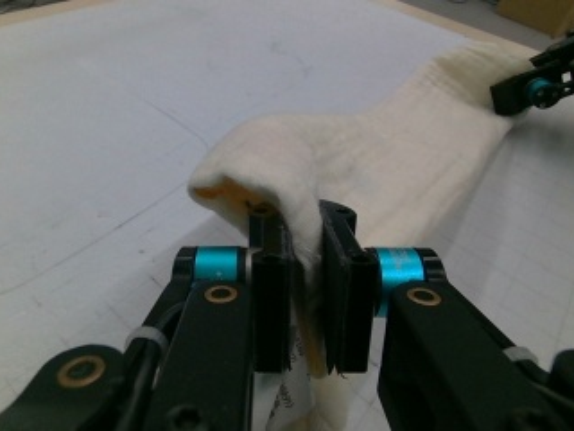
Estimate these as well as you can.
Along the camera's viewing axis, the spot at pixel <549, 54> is 10.6 inches out.
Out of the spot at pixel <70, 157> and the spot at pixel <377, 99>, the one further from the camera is the spot at pixel <377, 99>.
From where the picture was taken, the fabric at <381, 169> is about 7.8 inches away.
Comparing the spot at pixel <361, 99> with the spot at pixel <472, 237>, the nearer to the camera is the spot at pixel <472, 237>.
